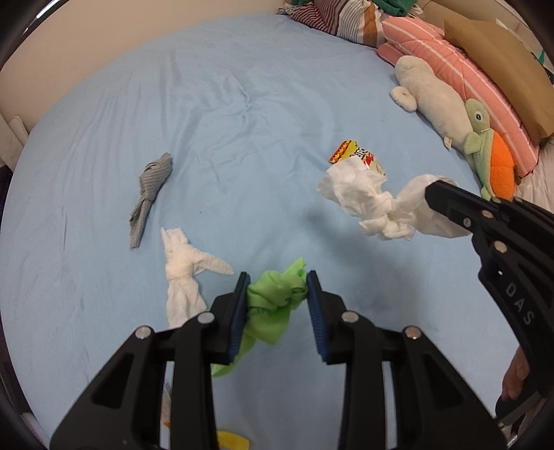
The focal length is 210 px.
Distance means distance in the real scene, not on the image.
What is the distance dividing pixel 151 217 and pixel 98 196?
0.420 ft

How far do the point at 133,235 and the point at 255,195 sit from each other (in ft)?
0.552

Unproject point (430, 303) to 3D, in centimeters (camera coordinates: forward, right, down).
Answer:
(22.2, 20.7, 10.6)

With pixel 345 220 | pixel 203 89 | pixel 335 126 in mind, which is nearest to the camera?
pixel 345 220

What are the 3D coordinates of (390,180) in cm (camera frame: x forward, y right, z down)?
(28.2, 16.7, -6.7)

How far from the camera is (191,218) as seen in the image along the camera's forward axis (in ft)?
0.792

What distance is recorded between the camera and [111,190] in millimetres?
251

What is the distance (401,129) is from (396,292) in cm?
30.4

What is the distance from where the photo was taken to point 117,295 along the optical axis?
0.653 ft

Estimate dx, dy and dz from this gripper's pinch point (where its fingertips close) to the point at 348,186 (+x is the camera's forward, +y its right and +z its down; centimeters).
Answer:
(1.6, 5.1, -6.3)

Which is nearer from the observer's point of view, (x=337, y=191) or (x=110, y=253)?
(x=337, y=191)

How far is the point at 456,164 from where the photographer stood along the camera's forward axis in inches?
12.57

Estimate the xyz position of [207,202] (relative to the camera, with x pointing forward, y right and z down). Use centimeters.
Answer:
(25.0, -8.7, -2.8)

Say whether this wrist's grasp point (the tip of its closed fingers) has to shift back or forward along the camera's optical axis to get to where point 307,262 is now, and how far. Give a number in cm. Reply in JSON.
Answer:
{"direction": "forward", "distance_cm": 10.2}

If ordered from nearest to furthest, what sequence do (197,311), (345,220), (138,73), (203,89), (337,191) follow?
(337,191) → (197,311) → (345,220) → (203,89) → (138,73)

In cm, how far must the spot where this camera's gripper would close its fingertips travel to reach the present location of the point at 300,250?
10.9

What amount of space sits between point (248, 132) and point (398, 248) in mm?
268

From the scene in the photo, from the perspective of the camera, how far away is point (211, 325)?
7.3cm

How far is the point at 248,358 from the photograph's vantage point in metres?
0.191

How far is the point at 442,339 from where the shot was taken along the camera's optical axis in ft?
0.663

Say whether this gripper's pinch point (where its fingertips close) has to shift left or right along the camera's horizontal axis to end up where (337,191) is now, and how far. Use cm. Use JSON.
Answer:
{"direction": "right", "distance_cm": 4.4}

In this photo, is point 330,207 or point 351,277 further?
point 330,207

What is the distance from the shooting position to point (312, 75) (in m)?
0.376

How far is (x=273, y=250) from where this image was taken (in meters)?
0.234

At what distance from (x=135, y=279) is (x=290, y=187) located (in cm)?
22.6

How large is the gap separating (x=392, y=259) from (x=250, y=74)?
434 mm
